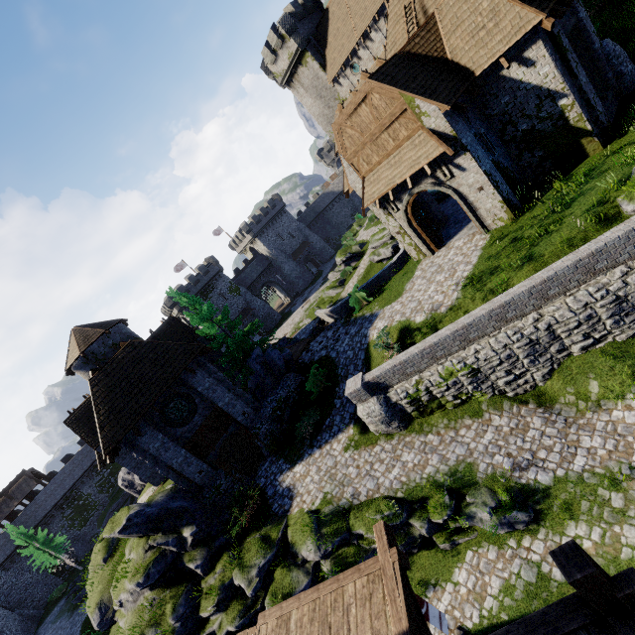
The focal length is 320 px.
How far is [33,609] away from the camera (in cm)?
4244

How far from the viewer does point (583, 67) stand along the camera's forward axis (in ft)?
46.3

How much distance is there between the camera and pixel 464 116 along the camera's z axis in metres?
14.2

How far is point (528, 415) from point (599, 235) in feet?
22.7

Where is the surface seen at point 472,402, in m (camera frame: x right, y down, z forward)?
(6.58, 3.59, 13.45)

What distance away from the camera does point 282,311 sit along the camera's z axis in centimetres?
6762

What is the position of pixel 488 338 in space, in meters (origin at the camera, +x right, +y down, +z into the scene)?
(6.72, 0.84, 12.46)

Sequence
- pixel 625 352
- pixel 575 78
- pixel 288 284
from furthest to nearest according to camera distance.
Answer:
pixel 288 284 > pixel 575 78 > pixel 625 352

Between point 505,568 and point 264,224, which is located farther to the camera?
point 264,224

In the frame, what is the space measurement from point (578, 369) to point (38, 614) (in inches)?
2492

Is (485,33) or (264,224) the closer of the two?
(485,33)

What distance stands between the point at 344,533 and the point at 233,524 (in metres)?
7.00

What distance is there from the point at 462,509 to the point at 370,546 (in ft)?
12.5

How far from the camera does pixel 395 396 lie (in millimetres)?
14461

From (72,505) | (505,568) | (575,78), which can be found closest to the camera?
(505,568)

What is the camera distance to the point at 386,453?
568 inches

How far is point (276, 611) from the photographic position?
7.32m

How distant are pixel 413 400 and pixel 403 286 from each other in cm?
738

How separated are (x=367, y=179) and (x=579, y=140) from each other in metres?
9.39

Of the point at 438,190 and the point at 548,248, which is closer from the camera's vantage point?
the point at 548,248

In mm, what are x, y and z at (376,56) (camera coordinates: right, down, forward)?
(6386, -28280, 34344)

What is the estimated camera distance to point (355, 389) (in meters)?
14.7

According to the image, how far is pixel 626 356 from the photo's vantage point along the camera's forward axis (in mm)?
10805
